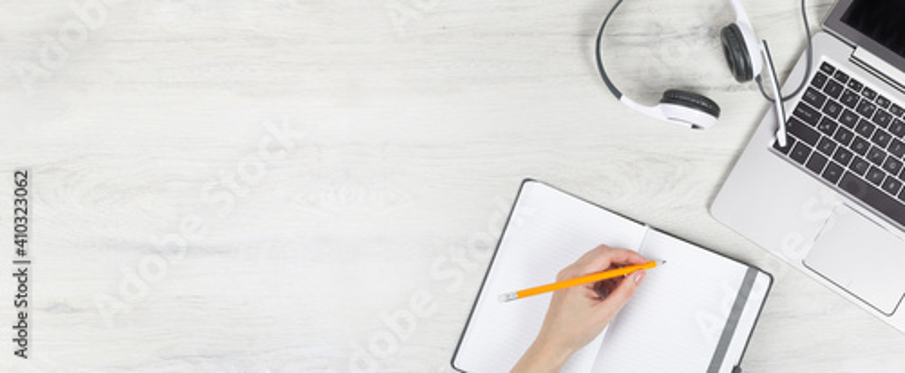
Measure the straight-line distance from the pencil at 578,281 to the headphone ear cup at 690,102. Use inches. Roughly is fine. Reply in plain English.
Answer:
The distance from the pencil at 578,281 to the headphone ear cup at 690,102 is 9 inches.
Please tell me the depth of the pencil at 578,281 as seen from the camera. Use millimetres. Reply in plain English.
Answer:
The pencil at 578,281 lies at roughly 960 millimetres from the camera.
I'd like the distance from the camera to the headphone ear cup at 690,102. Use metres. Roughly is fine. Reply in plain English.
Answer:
From where the picture was taken, the headphone ear cup at 690,102 is about 0.97 metres away.
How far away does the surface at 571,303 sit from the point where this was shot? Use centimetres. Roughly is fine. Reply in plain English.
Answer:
From the lens, the surface at 571,303 is about 98 centimetres away.
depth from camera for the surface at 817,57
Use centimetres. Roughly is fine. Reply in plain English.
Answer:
The depth of the surface at 817,57 is 99 centimetres.
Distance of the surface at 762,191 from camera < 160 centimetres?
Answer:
Yes
